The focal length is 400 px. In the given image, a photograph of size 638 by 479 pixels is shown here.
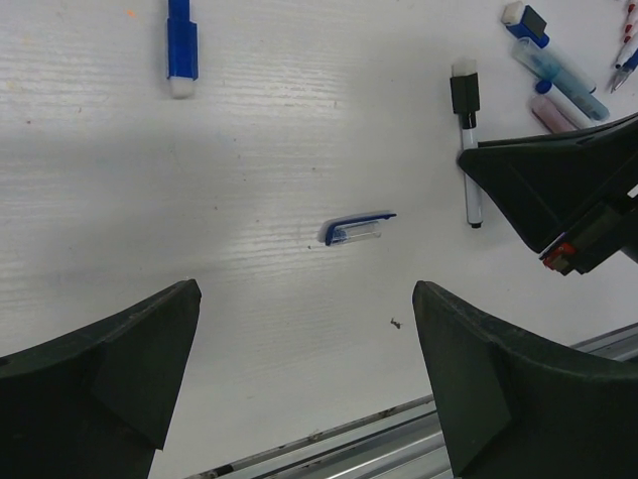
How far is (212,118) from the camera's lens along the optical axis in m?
0.189

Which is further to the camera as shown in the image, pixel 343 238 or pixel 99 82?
pixel 343 238

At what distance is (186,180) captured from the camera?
19.0cm

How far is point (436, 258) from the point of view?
0.908 feet

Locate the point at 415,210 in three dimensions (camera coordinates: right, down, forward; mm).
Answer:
(63, -19, 258)

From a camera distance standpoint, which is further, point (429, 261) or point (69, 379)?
point (429, 261)

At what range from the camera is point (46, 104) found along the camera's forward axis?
0.159 m

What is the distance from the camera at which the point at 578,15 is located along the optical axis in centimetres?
28.3

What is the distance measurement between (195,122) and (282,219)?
0.066 metres

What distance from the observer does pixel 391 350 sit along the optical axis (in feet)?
0.912

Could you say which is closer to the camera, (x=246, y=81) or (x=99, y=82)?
(x=99, y=82)

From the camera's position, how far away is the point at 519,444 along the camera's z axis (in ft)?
0.237

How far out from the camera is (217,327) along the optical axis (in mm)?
215

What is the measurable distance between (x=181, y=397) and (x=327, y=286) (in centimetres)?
10.3

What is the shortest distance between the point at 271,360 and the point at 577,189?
0.194m

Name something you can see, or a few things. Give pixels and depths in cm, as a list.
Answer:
- blue-capped pen (182, 43): 16.5 cm
- loose blue clip cap (357, 229): 24.0 cm

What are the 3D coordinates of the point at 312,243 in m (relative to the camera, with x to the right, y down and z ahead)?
(-0.003, 0.002, 0.229)

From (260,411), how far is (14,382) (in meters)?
0.197
